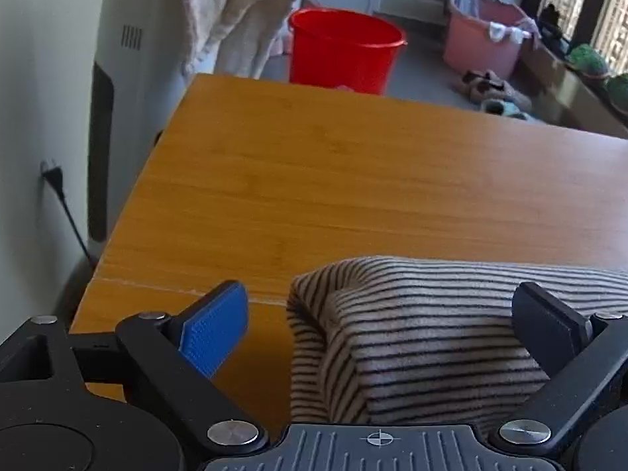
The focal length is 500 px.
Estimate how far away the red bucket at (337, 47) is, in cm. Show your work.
Physical size ≈ 27.8 cm
Edges: (293, 43), (395, 57)
Size in the image = sqrt((395 - 293)^2 + (57 - 43)^2) = 103 px
Distance from the camera = focal length * physical size / size in the image = 500 * 27.8 / 103 = 135.0 cm
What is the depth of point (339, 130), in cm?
39.3
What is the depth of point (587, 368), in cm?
7.6
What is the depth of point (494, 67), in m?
2.119
